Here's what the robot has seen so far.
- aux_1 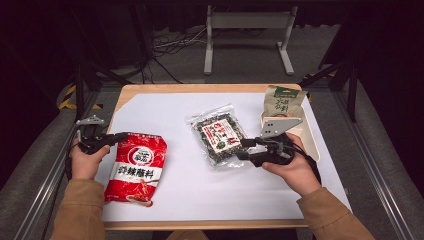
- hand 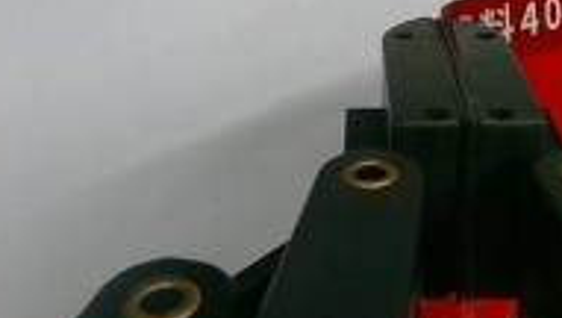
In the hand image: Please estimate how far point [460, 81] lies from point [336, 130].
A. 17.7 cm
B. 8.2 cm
B
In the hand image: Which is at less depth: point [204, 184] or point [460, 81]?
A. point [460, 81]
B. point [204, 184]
A
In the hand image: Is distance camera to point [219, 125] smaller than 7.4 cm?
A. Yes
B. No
B
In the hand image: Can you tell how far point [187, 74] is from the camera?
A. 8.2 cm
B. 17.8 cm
B
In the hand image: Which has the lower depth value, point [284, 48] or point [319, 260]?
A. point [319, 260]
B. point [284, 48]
A
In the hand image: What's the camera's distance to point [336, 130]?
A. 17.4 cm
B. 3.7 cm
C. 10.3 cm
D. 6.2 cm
A
